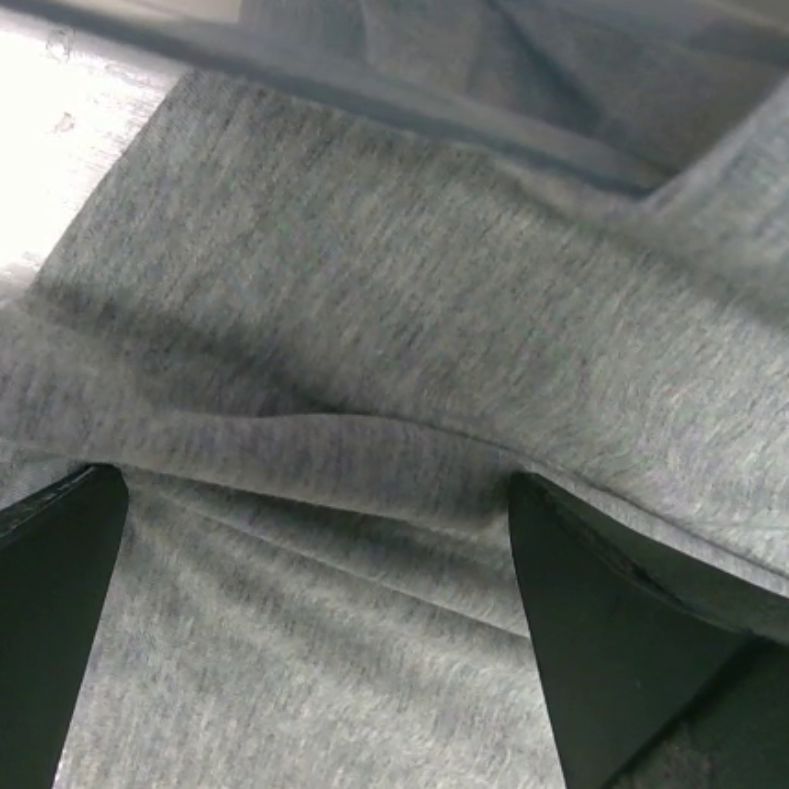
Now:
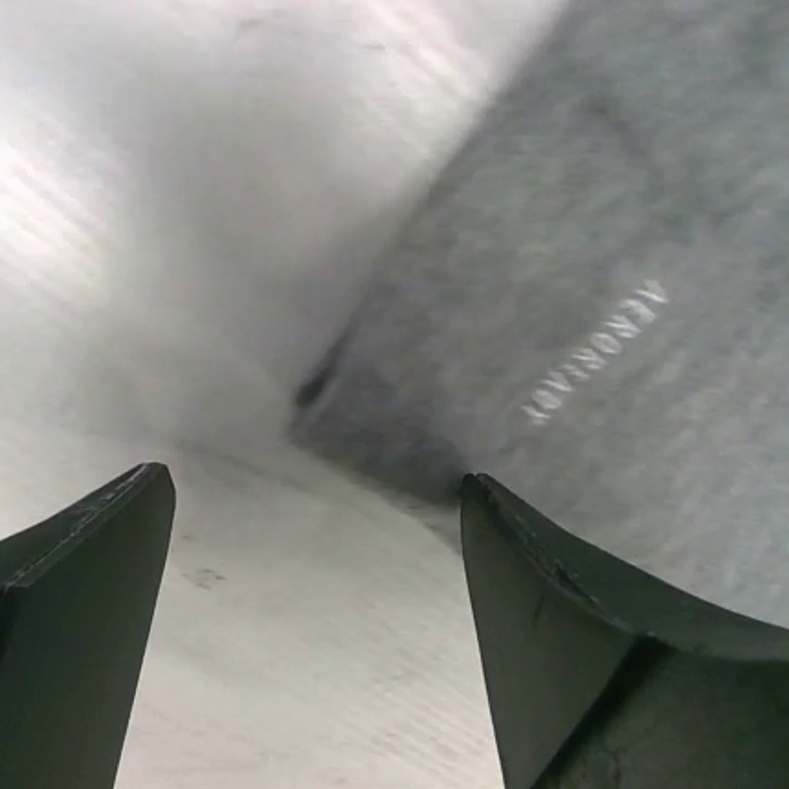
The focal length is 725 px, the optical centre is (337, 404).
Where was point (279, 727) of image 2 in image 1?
out of view
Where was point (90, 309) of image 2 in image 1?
out of view
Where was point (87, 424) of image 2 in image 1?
out of view
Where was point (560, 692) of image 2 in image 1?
on the gripper
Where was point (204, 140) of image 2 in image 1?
out of view
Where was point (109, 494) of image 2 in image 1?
on the gripper
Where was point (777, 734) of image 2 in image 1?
on the gripper
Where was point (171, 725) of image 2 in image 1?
out of view
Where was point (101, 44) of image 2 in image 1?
out of view
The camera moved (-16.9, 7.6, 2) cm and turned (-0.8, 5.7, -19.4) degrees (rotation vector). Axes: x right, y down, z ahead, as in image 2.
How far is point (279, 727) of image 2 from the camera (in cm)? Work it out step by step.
Same point in image 1: out of view, so can't triangulate
Depth ≈ 19.7 cm
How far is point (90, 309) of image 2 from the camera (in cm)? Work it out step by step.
Same point in image 1: out of view, so can't triangulate
Depth ≈ 14.3 cm
